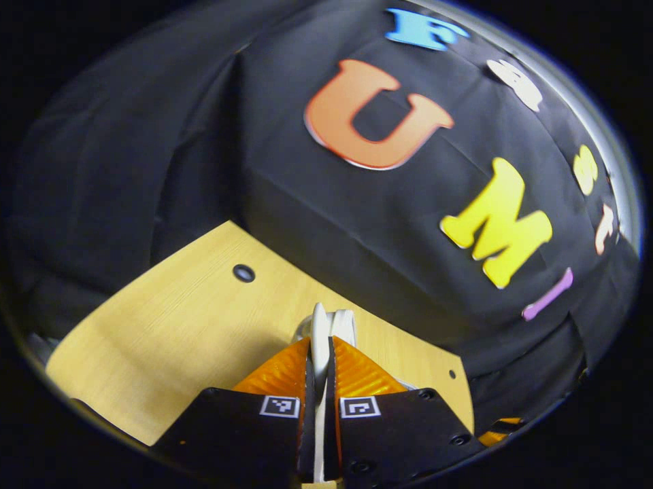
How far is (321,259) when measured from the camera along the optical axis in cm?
55.2

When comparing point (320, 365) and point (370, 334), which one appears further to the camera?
point (370, 334)

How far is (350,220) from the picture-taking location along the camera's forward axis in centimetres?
49.5

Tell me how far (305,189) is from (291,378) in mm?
450

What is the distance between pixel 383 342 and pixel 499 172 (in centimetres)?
60.0

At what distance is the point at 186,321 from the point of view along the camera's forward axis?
26.9cm

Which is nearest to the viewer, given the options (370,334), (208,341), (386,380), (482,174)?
(386,380)

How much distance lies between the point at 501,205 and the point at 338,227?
43.5 cm

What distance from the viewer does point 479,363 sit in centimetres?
68.3

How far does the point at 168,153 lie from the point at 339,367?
0.606 meters

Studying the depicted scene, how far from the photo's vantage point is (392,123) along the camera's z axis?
395 mm

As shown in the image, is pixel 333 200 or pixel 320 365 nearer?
pixel 320 365

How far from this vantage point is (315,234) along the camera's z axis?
0.522 metres

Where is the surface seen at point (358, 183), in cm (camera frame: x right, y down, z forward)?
(7.0, -15.5, 45.9)

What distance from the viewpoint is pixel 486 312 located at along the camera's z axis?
22.05 inches

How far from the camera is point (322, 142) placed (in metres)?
0.430

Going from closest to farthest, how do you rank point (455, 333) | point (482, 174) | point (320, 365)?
point (320, 365) → point (482, 174) → point (455, 333)

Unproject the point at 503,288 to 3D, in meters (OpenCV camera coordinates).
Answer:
(0.571, 0.158, 0.508)

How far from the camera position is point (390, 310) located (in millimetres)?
596

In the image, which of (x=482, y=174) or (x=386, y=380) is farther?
(x=482, y=174)

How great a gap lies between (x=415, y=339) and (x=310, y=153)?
71.0cm

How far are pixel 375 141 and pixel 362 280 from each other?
1.296 ft

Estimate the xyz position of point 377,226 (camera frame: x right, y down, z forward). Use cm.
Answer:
(11.8, -4.8, 49.3)
